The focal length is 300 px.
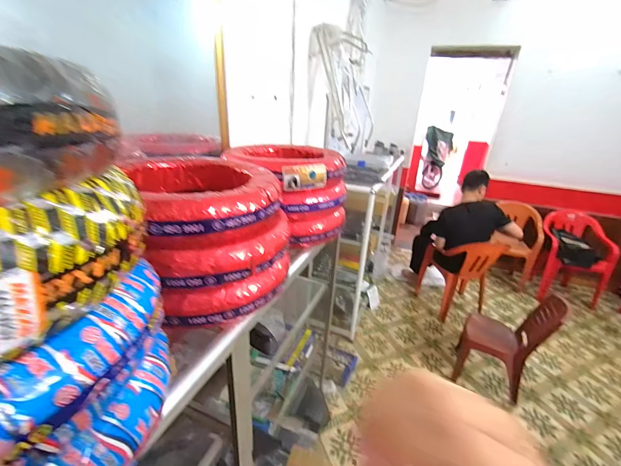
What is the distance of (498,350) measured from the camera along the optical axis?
1.78 meters

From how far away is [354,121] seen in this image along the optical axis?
2.18 metres

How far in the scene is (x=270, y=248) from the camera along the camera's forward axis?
65.0cm

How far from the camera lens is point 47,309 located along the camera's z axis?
252mm

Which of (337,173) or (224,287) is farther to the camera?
(337,173)

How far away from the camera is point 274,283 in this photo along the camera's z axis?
2.315ft

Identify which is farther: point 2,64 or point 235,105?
point 235,105

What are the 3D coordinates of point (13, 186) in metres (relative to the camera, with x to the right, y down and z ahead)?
(-0.232, -0.036, 0.232)

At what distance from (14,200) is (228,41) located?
103.0 centimetres

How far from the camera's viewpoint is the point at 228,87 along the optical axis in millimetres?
1085

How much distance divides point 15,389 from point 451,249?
246.5cm

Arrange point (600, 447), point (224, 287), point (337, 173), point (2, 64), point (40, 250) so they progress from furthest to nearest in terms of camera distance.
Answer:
1. point (600, 447)
2. point (337, 173)
3. point (224, 287)
4. point (40, 250)
5. point (2, 64)

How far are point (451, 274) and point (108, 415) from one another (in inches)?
97.98

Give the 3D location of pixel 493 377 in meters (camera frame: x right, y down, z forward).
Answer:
(1.224, 0.966, 1.984)

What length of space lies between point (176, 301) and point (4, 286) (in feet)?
1.34

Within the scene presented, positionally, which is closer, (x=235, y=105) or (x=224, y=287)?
(x=224, y=287)

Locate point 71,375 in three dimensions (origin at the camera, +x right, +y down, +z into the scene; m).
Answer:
(-0.222, 0.133, 0.276)

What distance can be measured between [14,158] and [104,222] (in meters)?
0.09

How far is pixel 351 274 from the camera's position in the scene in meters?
2.17

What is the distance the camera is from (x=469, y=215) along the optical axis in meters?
2.10

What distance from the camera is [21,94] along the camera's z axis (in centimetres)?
21.8

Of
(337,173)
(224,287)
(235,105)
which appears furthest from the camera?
(235,105)

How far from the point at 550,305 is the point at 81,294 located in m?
2.21
